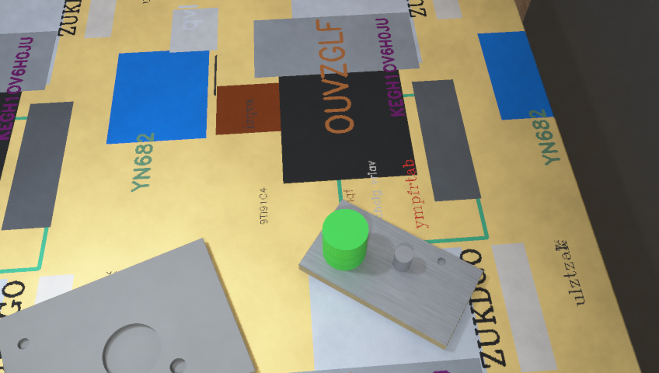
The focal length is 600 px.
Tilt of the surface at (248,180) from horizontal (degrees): 0 degrees
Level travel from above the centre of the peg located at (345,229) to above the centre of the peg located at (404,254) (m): 0.047 metres
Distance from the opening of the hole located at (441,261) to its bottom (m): 0.003 metres
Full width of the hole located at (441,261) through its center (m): 0.007 metres
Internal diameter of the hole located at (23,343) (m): 0.008 metres
